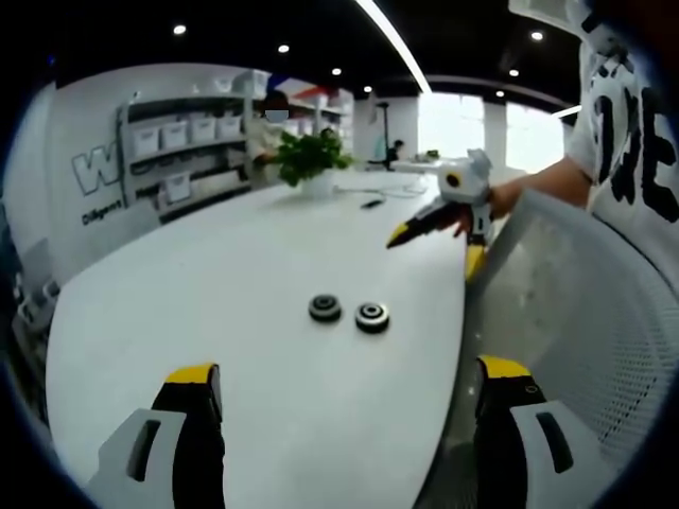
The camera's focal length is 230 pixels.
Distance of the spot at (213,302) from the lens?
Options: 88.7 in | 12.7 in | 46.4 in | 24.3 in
12.7 in
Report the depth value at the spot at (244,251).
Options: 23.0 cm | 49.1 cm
49.1 cm
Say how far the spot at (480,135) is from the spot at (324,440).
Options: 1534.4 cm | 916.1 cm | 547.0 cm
547.0 cm
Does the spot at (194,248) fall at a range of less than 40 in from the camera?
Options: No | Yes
Yes
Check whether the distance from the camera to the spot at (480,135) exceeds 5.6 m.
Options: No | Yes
No
